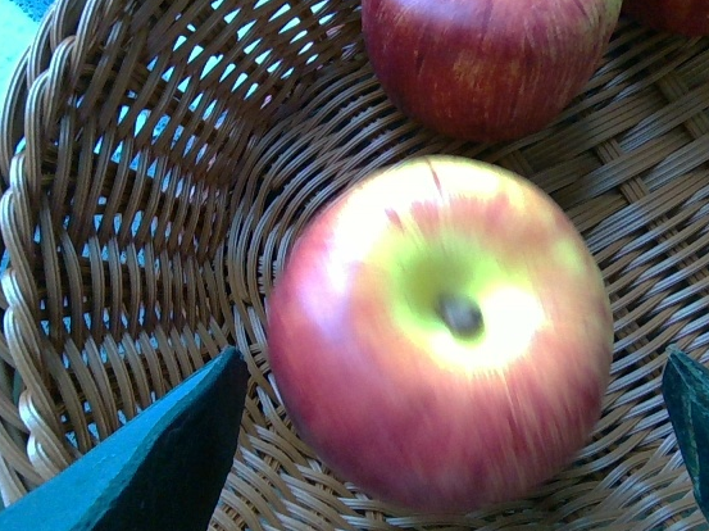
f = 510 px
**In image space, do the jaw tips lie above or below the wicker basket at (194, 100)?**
Below

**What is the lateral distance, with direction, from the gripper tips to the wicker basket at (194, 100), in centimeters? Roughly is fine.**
7 cm to the left

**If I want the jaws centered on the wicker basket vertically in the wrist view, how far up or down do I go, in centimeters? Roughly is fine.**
3 cm up

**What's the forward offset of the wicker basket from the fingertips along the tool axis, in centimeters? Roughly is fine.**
Roughly 8 cm

